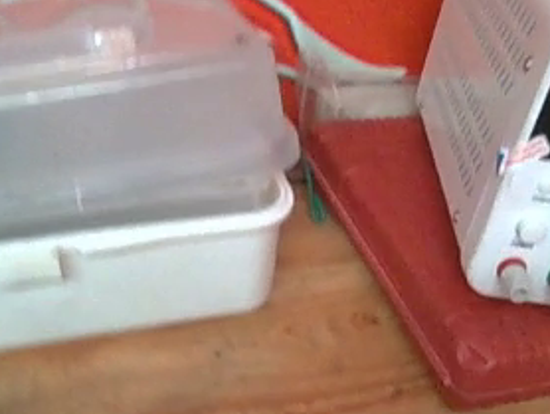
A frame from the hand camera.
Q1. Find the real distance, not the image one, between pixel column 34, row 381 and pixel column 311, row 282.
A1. About 0.163 meters

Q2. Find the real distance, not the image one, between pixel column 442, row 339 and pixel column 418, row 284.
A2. About 0.035 meters

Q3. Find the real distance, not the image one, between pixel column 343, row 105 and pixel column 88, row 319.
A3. About 0.243 meters

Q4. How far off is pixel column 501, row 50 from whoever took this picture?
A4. About 0.370 meters

